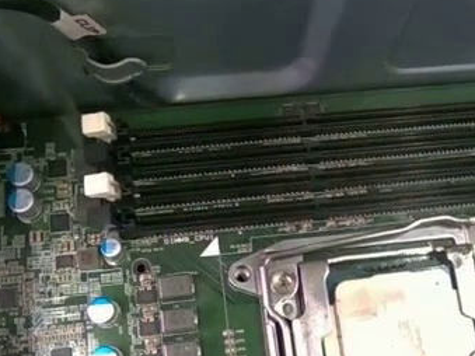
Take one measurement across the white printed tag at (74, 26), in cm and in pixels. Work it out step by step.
Actual span ≈ 1.4 cm
Opposite edges: (52, 24), (105, 30)
Span in pixels = sqrt((105 - 52)^2 + (30 - 24)^2) = 53 px
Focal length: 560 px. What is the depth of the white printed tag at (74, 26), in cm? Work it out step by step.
Depth = focal length * actual span / span in pixels = 560 * 1.4 / 53 = 14.8 cm
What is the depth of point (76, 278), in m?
0.181
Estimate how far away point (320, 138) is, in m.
0.195
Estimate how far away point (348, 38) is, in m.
0.175
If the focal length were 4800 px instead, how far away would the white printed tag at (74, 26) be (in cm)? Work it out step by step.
Depth = focal length * actual span / span in pixels = 4800 * 1.4 / 53 = 126.8 cm
